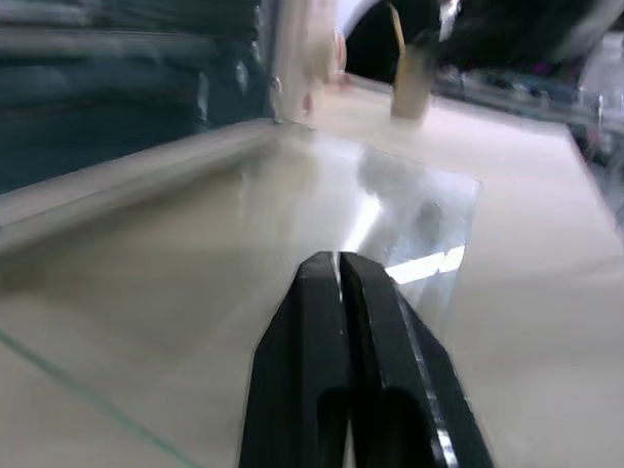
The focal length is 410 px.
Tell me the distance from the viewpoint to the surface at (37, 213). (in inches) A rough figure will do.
7 in
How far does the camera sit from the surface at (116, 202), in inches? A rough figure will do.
9 in
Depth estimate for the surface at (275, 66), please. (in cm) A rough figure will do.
36 cm
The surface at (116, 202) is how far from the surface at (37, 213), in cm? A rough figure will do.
4 cm
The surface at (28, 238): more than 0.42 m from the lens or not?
No
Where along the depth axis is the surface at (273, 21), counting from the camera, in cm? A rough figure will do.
33 cm
